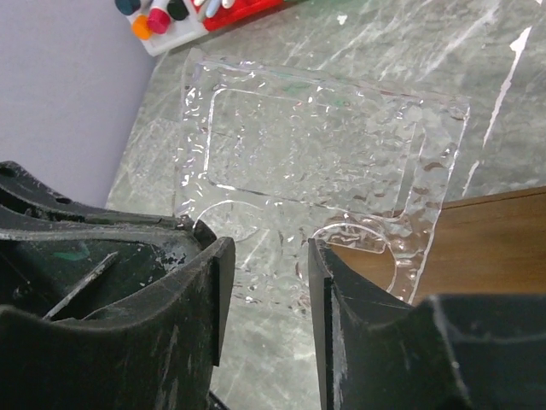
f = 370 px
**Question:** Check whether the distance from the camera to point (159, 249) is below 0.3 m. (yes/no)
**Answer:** yes

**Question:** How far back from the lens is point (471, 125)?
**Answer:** 0.297 m

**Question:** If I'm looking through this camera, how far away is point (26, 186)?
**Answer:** 0.181 m

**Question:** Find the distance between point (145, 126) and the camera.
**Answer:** 0.581 m

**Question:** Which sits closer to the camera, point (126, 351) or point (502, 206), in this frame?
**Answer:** point (126, 351)

